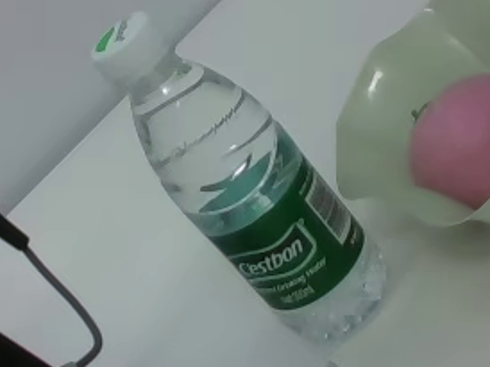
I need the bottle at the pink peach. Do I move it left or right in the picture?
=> Right
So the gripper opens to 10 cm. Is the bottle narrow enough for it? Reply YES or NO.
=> YES
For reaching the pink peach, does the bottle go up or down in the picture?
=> Up
